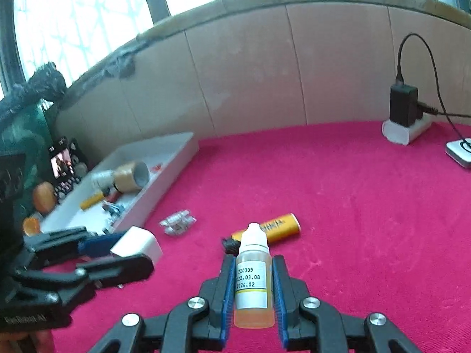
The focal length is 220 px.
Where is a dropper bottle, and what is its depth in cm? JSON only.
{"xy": [254, 285], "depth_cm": 10.3}
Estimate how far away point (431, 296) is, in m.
0.129
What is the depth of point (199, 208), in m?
0.291
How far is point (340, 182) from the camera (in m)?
0.266
